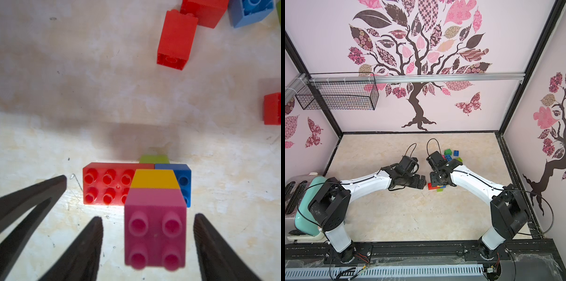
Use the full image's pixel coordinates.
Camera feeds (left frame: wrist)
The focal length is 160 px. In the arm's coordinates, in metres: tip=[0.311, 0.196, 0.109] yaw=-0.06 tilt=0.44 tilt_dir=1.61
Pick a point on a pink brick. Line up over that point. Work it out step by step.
Pink brick: at (154, 233)
Going straight down, the gripper lands at: (149, 224)
Offset right in the picture ≈ 0.004 m
Offset up in the picture ≈ 0.006 m (measured in the arm's xy plane; from this camera angle, the point appears below the landing spot)
Picture right, in the arm's axes = (cos(yaw), sin(yaw)) = (cos(-0.06), sin(-0.06)) = (0.998, -0.060)
Picture up, in the arm's axes = (-sin(yaw), cos(yaw)) = (0.060, 0.998)
Move = offset right * picture right + offset up * picture up = 0.004 * (0.998, -0.060) + 0.006 * (0.060, 0.998) = (0.004, 0.006) m
Goal = tip + move = (0.311, 0.196) + (0.004, 0.006) = (0.315, 0.202) m
Distance to move = sqrt(0.004^2 + 0.006^2) = 0.007 m
Lined up already (within 0.02 m)? 0.007 < 0.02, so yes
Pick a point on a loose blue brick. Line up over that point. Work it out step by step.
Loose blue brick: at (250, 10)
Going straight down, the gripper lands at: (149, 224)
Offset right in the picture ≈ 0.101 m
Offset up in the picture ≈ 0.172 m
Picture right, in the arm's axes = (cos(yaw), sin(yaw)) = (cos(-0.06), sin(-0.06)) = (0.998, -0.060)
Picture up, in the arm's axes = (-sin(yaw), cos(yaw)) = (0.060, 0.998)
Move = offset right * picture right + offset up * picture up = 0.101 * (0.998, -0.060) + 0.172 * (0.060, 0.998) = (0.111, 0.166) m
Goal = tip + move = (0.311, 0.196) + (0.111, 0.166) = (0.422, 0.362) m
Distance to move = sqrt(0.111^2 + 0.166^2) = 0.200 m
Lined up already (within 0.02 m)? 0.200 >= 0.02, so no
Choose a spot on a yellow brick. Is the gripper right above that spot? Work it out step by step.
Yellow brick: at (154, 179)
Going straight down, the gripper lands at: (149, 224)
Offset right in the picture ≈ 0.003 m
Offset up in the picture ≈ 0.020 m
Picture right, in the arm's axes = (cos(yaw), sin(yaw)) = (cos(-0.06), sin(-0.06)) = (0.998, -0.060)
Picture up, in the arm's axes = (-sin(yaw), cos(yaw)) = (0.060, 0.998)
Move = offset right * picture right + offset up * picture up = 0.003 * (0.998, -0.060) + 0.020 * (0.060, 0.998) = (0.004, 0.020) m
Goal = tip + move = (0.311, 0.196) + (0.004, 0.020) = (0.315, 0.216) m
Distance to move = sqrt(0.004^2 + 0.020^2) = 0.02040 m
Lined up (within 0.02 m)? 0.02040 >= 0.02, so no
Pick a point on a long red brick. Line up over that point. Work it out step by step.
Long red brick: at (106, 185)
Going straight down, the gripper lands at: (149, 224)
Offset right in the picture ≈ -0.039 m
Offset up in the picture ≈ 0.009 m
Picture right, in the arm's axes = (cos(yaw), sin(yaw)) = (cos(-0.06), sin(-0.06)) = (0.998, -0.060)
Picture up, in the arm's axes = (-sin(yaw), cos(yaw)) = (0.060, 0.998)
Move = offset right * picture right + offset up * picture up = -0.039 * (0.998, -0.060) + 0.009 * (0.060, 0.998) = (-0.038, 0.011) m
Goal = tip + move = (0.311, 0.196) + (-0.038, 0.011) = (0.273, 0.207) m
Distance to move = sqrt((-0.038)^2 + 0.011^2) = 0.040 m
Lined up already (within 0.02 m)? 0.040 >= 0.02, so no
